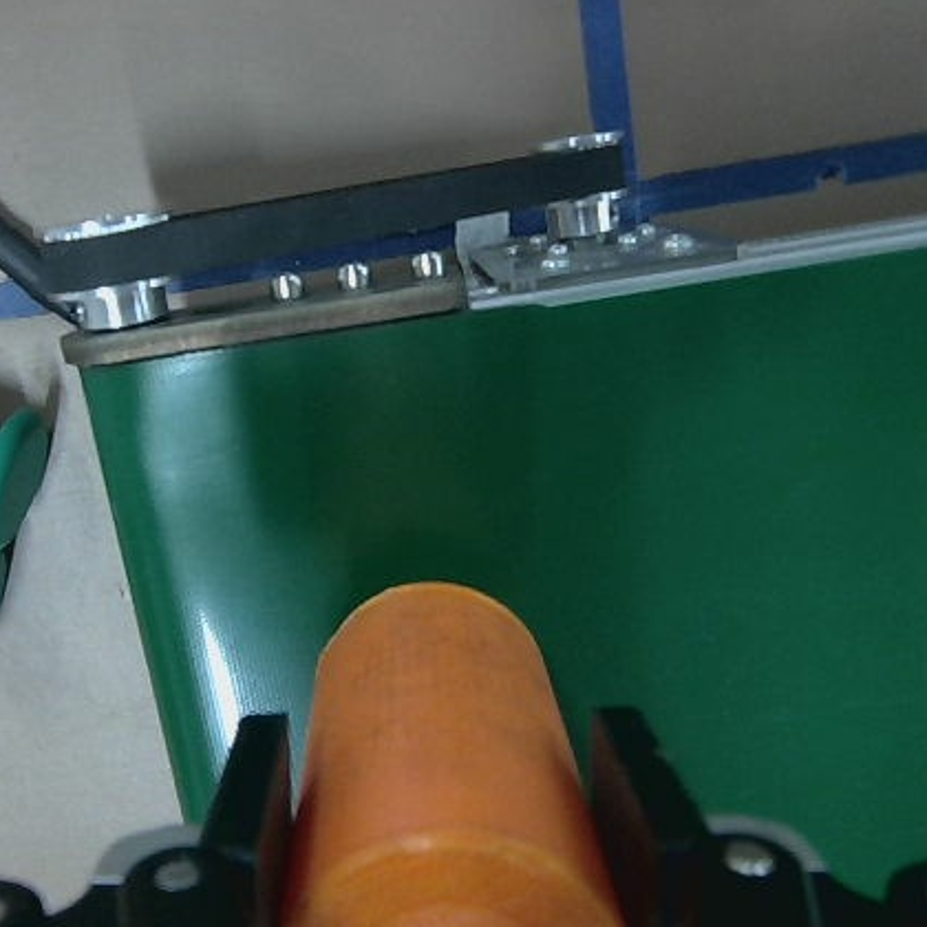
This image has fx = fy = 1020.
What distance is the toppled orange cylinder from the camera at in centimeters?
12.2

